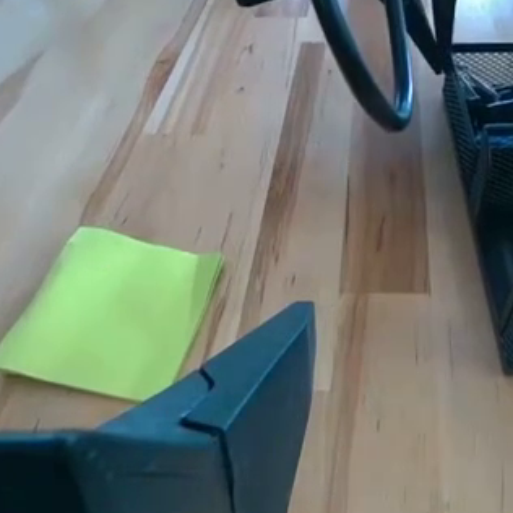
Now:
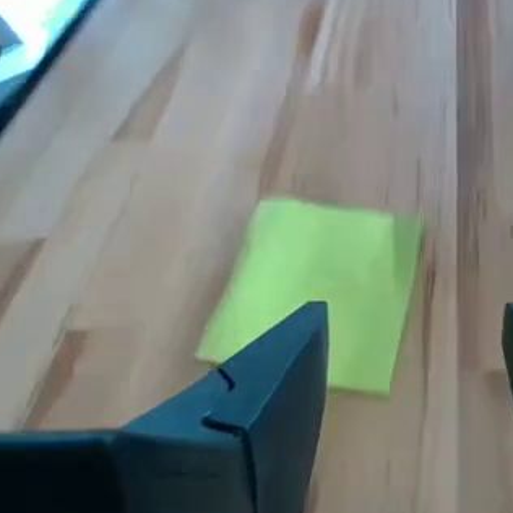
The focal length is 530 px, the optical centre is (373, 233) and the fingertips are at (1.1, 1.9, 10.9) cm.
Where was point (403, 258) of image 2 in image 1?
[200, 290]
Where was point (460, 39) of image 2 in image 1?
[288, 112]
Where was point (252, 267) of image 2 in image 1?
[59, 286]
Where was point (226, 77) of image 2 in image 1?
[71, 102]
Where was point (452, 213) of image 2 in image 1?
[249, 258]
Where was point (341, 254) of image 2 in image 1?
[146, 282]
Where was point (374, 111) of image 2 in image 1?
[202, 160]
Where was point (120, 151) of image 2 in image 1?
out of view
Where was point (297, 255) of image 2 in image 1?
[105, 280]
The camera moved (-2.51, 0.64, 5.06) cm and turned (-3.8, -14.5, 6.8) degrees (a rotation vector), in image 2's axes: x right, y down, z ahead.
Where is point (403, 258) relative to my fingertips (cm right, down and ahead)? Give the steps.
Match in image 1: (200, 290)
Lens distortion: small
Without the rotation = (200, 290) rotated by (3.8, 14.5, -6.8) degrees = (346, 264)
Disparity in x = 346 - 403 = -57 px
Pixels from centre = 346 - 373 = -27 px
Depth = (focal length × move right - pixels from centre × move ahead) / disparity = (530 × (-2.51) - (-27) × 5.06) / (-57) = (-1330.3 - (-136.62)) / (-57) = -1193.68 / (-57) = 20.9 cm
Right of the camera = (x - centre x) × depth / focal length = (403 - 373) × 20.9 / 530 = 1.2 cm
Down from the camera = (y - centre y) × depth / focal length = (258 - 233) × 20.9 / 530 = 1.0 cm
Offset = (right, down, depth) - fingertips = (1.2, 1.0, 20.9) - (1.1, 1.9, 10.9) = (0.1, -0.9, 10.0) cm
Between the fingers? no
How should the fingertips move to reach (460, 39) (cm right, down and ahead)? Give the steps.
Match in image 1: (288, 112)
Lens distortion: small
Without the rotation = (288, 112) rotated by (3.8, 14.5, -6.8) degrees = (407, 79)
Disparity in x = 407 - 460 = -53 px
Pixels from centre = 407 - 373 = 34 px
Depth = (focal length × move right - pixels from centre × move ahead) / disparity = (530 × (-2.51) - 34 × 5.06) / (-53) = (-1330.3 - 172.04) / (-53) = -1502.34 / (-53) = 28.3 cm
Right of the camera = (x - centre x) × depth / focal length = (460 - 373) × 28.3 / 530 = 4.6 cm
Down from the camera = (y - centre y) × depth / focal length = (39 - 233) × 28.3 / 530 = -10.4 cm
Offset = (right, down, depth) - fingertips = (4.6, -10.4, 28.3) - (1.1, 1.9, 10.9) = (3.5, -12.3, 17.4) cm
Between the fingers? no
